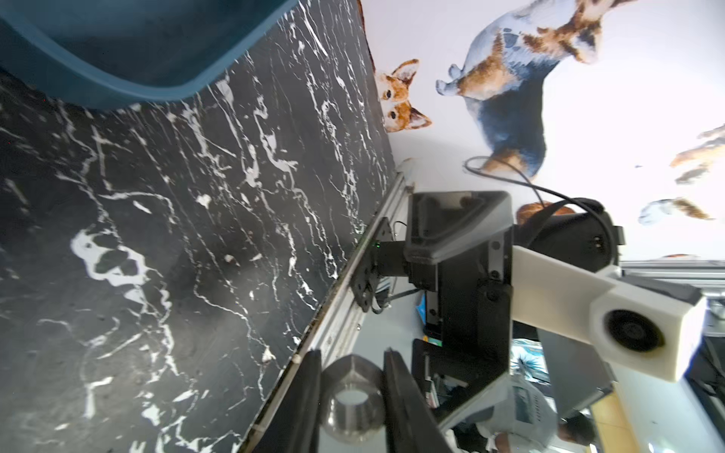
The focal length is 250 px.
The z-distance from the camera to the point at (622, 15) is 0.417 m.
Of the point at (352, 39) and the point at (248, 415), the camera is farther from the point at (352, 39).
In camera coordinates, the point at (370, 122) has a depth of 0.523 m.
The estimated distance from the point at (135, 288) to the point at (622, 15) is 0.730 m.
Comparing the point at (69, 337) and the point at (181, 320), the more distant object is the point at (181, 320).
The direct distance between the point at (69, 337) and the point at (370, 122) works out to 0.496 m.
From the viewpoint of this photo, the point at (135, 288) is 0.164 m away.
